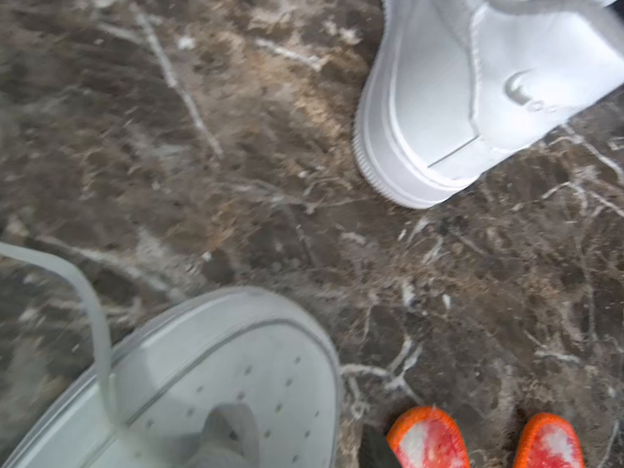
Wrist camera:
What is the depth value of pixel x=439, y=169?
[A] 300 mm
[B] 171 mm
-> [B] 171 mm
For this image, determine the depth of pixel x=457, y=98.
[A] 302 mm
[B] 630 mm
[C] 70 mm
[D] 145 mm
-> [D] 145 mm
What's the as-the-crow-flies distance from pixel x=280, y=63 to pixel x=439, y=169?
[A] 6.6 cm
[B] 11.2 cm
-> [B] 11.2 cm
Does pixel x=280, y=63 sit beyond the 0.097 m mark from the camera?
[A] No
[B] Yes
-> [B] Yes
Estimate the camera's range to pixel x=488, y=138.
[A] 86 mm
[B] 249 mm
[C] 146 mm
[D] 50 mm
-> [C] 146 mm
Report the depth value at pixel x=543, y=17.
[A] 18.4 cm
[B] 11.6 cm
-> [B] 11.6 cm
